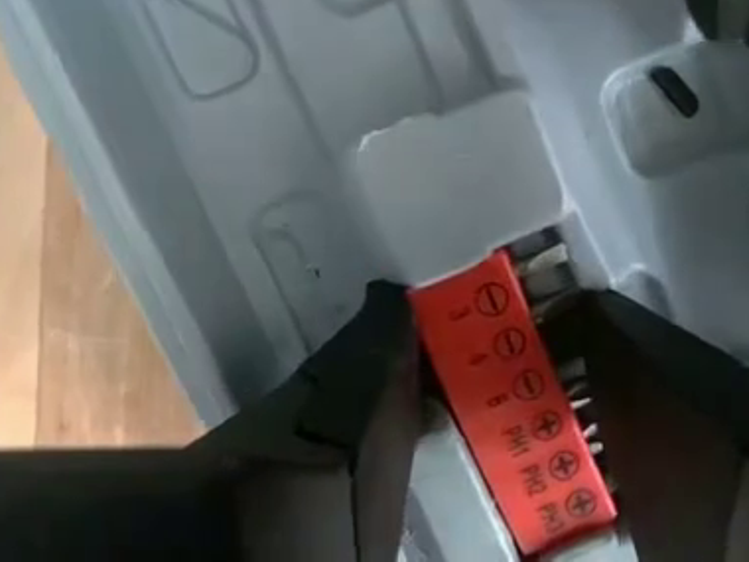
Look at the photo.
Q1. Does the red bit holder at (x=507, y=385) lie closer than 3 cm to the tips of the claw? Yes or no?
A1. Yes

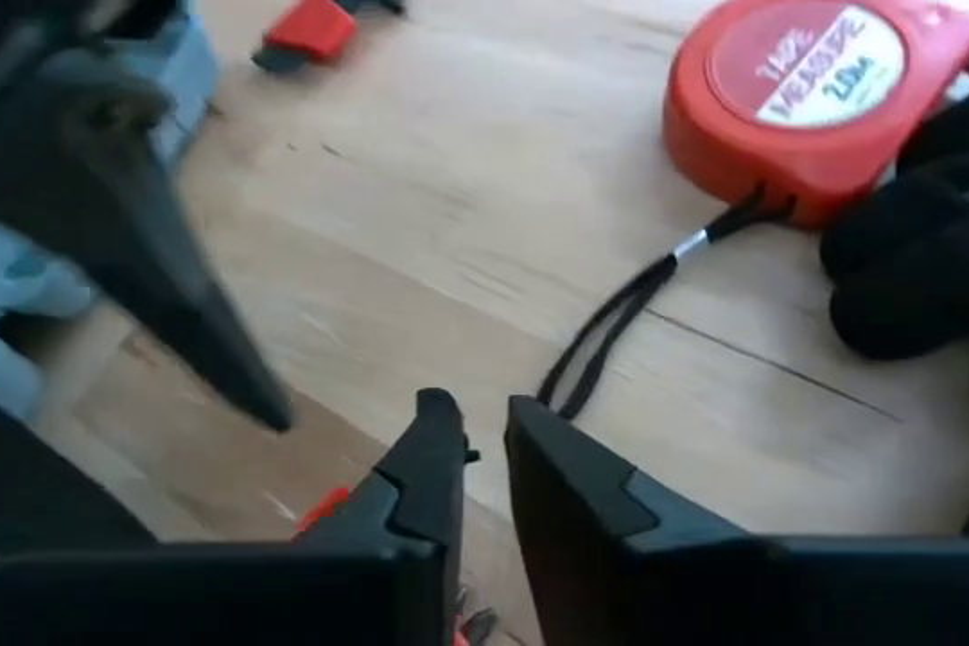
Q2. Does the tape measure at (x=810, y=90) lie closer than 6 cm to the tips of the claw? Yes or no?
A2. No

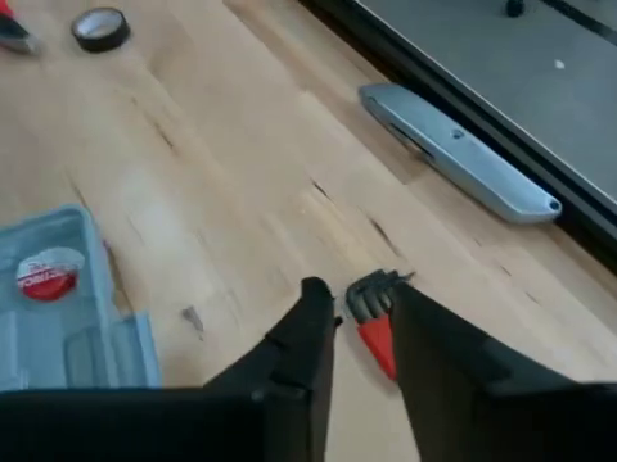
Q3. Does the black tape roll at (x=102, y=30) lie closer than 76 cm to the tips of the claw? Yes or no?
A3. Yes

